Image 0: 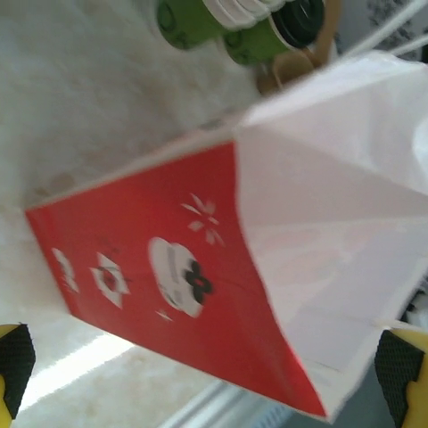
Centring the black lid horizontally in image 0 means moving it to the left.
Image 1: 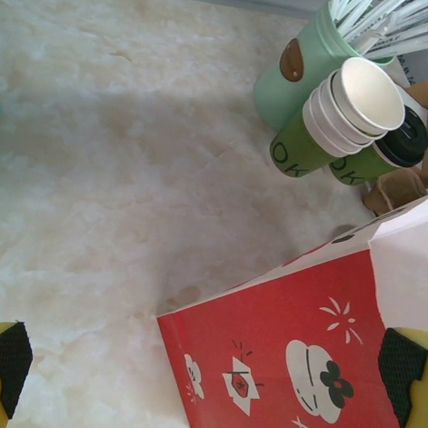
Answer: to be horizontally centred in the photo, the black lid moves left.
